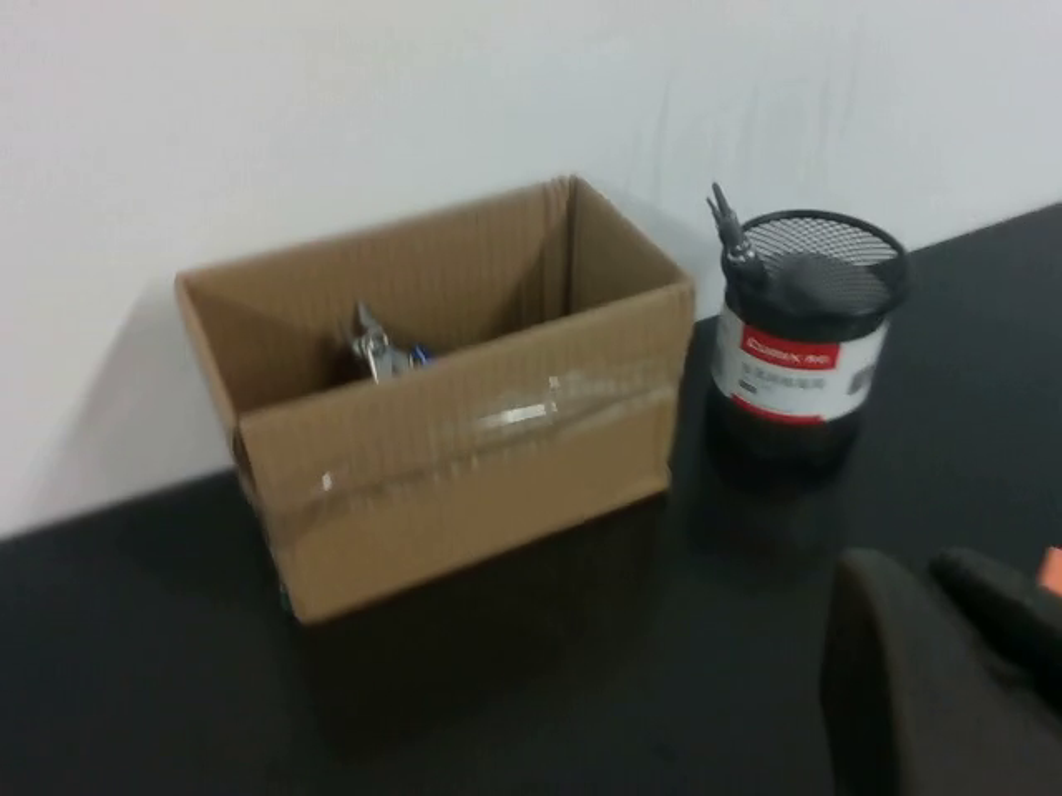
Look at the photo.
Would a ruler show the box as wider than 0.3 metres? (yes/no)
no

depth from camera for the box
It's about 0.453 metres away.

